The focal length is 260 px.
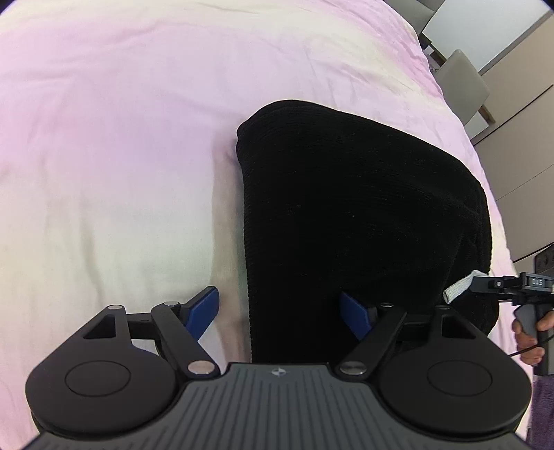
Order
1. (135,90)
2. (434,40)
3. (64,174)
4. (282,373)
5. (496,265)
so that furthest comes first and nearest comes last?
(434,40)
(496,265)
(135,90)
(64,174)
(282,373)

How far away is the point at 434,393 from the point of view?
0.04 meters

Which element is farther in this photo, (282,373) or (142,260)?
(142,260)

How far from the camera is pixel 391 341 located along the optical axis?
7.4cm

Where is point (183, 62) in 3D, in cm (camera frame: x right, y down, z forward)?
(-8.9, -16.5, 19.5)

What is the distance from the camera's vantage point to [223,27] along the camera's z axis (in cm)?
23.9

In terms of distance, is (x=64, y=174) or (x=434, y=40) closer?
(x=64, y=174)

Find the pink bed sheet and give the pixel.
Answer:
[114,138]

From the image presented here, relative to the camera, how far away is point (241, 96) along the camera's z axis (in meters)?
0.21

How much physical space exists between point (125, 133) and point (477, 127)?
2219mm

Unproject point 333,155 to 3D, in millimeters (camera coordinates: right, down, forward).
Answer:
(35, -48, 151)

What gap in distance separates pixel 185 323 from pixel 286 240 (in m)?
0.07

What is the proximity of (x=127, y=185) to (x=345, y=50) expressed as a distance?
16.64 inches

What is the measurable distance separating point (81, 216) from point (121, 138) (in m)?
0.06

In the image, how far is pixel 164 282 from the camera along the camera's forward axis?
0.446 ft

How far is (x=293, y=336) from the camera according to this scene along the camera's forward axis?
13.9cm

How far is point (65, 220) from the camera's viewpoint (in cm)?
11.4

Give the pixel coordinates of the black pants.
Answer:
(360, 215)

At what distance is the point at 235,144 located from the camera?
191 millimetres
